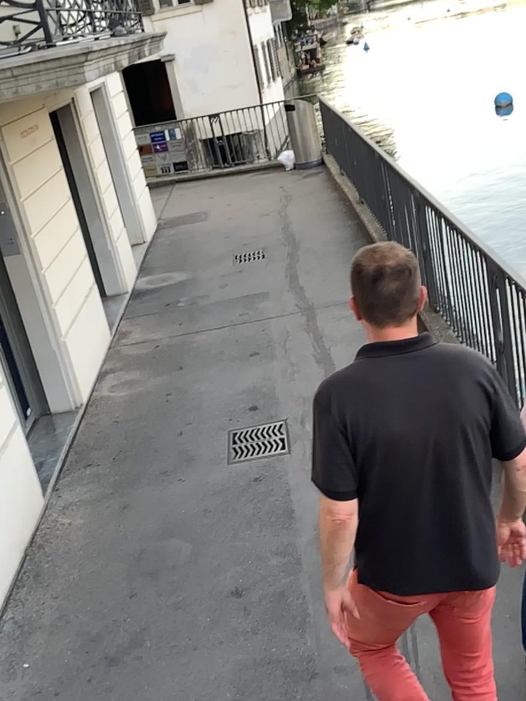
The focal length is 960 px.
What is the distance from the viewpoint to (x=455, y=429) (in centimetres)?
239

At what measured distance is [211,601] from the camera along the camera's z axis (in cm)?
468

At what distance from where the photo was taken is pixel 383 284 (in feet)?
7.69

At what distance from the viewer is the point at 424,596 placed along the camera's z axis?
254cm

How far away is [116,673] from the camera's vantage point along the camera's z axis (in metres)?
4.26

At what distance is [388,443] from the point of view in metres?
2.35

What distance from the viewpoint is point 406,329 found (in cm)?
240

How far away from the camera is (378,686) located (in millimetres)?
2721
